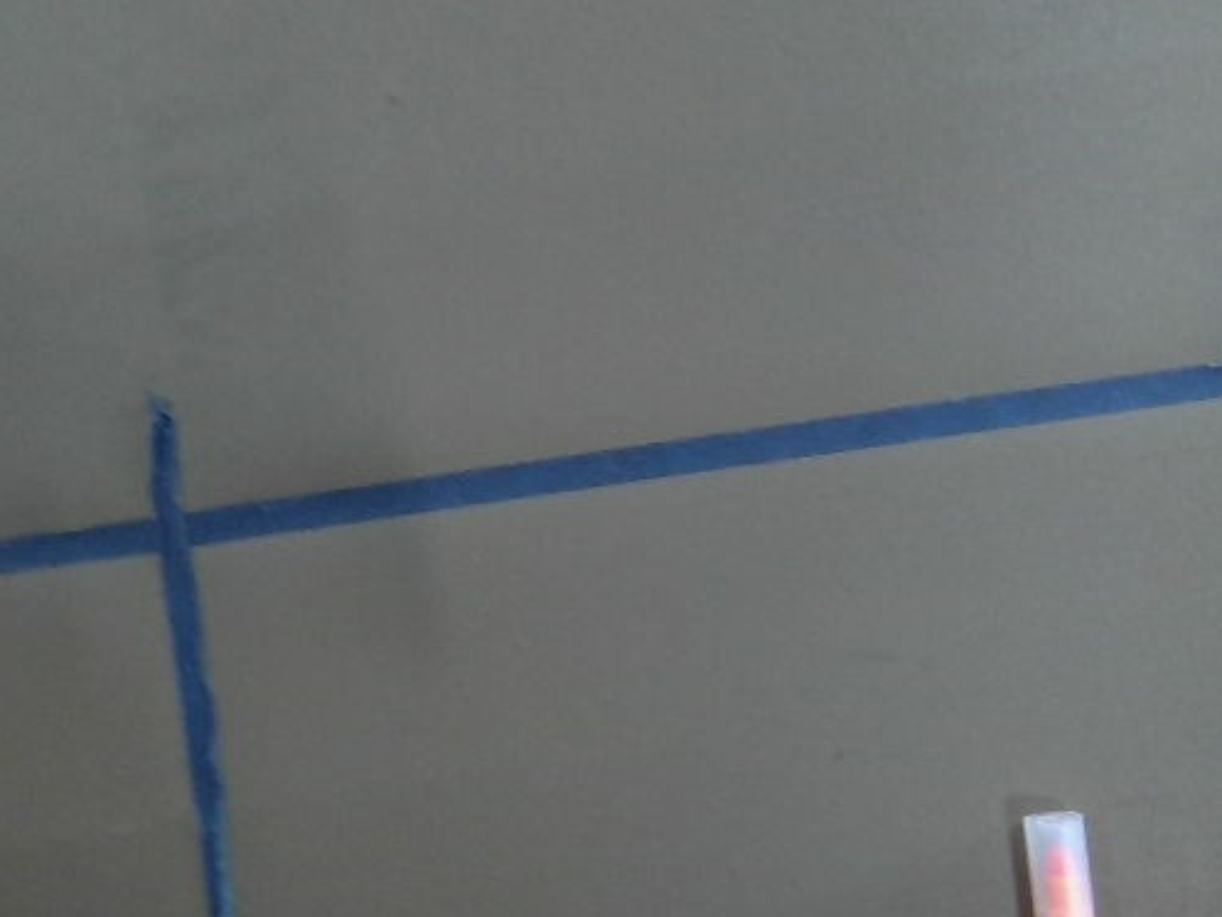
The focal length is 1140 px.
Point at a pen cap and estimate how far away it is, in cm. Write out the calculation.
Location: (1053, 837)
Opposite edges: (1030, 887), (1089, 880)
Span in the image = √((1089 - 1030)² + (887 - 880)²) = 59 px
Physical span ≈ 1.6 cm
Distance = focal length · physical span / span in the image = 1140 · 1.6 / 59 = 30.9 cm
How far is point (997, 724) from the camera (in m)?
0.321
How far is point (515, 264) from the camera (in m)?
0.317
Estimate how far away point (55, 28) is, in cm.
31.5
